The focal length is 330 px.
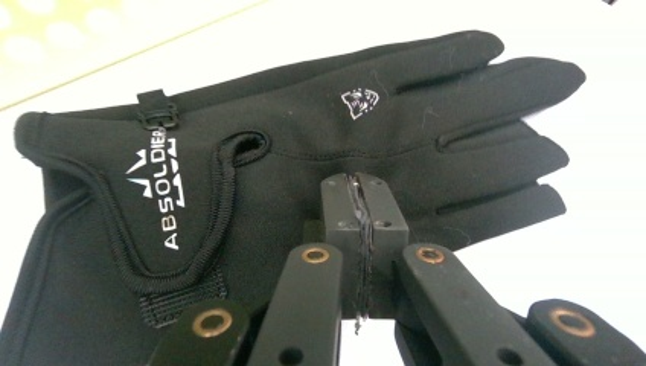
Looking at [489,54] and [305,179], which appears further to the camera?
[489,54]

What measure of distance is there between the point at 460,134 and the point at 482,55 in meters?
0.042

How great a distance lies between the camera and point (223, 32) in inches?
6.39

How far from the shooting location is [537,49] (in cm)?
17.2

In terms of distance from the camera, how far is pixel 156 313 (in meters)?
0.092

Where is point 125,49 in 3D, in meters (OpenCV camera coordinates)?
(-0.093, -0.063, 0.155)

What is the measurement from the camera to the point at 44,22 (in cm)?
16.0

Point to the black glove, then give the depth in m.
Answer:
(305, 144), 0.118 m

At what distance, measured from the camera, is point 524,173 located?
0.124 metres

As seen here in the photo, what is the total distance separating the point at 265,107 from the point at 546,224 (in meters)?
0.110

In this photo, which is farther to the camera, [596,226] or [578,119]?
[578,119]

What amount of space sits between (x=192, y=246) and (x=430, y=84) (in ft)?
0.370

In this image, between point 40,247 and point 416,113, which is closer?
point 40,247

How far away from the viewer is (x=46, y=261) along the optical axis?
0.317ft

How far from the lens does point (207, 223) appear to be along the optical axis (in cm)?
10.0

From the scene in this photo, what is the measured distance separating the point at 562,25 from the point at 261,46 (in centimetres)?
16.5

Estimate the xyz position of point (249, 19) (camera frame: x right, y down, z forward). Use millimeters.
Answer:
(-37, -84, 167)

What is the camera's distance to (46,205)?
0.104 meters
